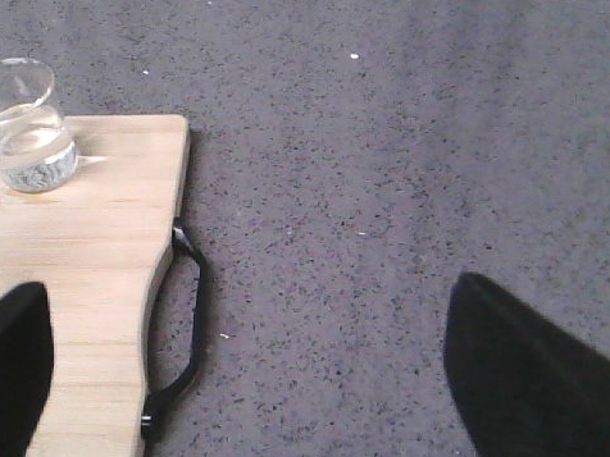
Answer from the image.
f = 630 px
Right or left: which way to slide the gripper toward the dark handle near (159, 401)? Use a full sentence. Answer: With respect to the fingers, the dark handle near (159, 401) is located on the left.
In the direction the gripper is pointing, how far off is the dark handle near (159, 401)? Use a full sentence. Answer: The gripper's remaining advance to be level with the dark handle near (159, 401) is 4.6 inches.
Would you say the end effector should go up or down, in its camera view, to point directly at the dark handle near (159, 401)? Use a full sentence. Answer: In image space, the end effector points at the dark handle near (159, 401) after moving down.
